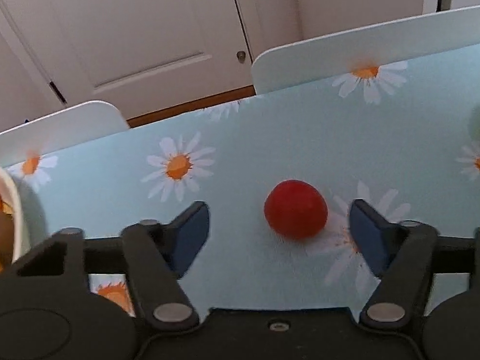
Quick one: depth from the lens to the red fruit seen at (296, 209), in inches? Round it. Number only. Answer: 7
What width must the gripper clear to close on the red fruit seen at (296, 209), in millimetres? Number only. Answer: 34
